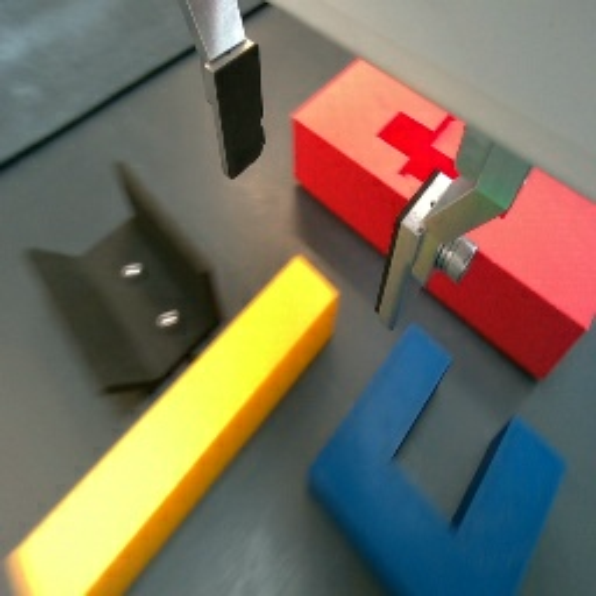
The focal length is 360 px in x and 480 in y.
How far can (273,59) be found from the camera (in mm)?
441

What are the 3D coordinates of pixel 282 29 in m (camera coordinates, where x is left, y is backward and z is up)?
(0.011, -0.473, 0.264)

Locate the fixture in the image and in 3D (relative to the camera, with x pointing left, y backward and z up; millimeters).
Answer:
(129, 299), at (125, -278, -1)

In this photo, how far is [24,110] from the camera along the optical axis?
0.365 m

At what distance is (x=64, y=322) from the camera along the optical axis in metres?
0.234

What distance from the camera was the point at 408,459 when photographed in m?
0.226

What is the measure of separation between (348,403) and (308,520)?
61 millimetres

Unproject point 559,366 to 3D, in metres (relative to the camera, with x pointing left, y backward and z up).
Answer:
(-0.187, -0.251, -0.036)

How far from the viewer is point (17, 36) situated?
36.5 centimetres

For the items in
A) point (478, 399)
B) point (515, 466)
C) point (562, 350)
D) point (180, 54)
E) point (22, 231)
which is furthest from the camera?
point (180, 54)

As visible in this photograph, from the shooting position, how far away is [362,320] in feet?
0.894

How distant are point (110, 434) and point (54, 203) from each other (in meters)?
0.196

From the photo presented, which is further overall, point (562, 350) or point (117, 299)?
point (117, 299)

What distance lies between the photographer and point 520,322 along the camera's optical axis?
0.760 feet

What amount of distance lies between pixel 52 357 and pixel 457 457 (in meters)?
0.286

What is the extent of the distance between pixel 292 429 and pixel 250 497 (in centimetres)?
4.0

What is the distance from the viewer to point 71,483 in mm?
225

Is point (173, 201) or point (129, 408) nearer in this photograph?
point (129, 408)
